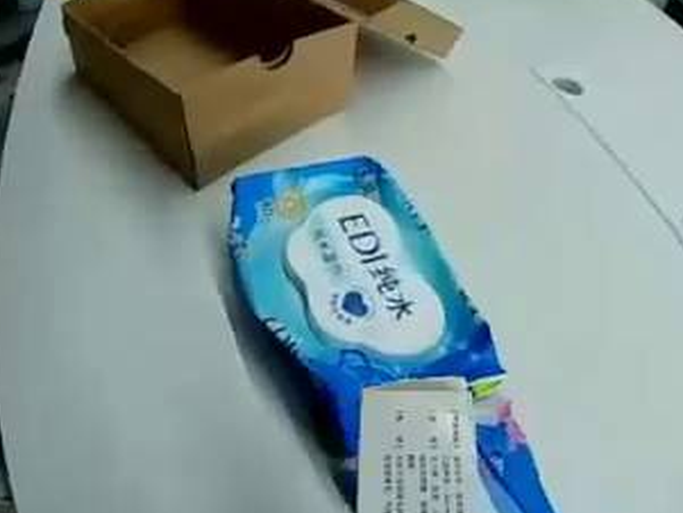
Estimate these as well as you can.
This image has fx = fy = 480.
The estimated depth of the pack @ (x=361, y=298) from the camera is 0.260 meters.
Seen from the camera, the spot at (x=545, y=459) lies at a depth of 0.248 meters.
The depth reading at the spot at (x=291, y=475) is 0.239 meters.
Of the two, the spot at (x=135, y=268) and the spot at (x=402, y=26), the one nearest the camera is the spot at (x=135, y=268).
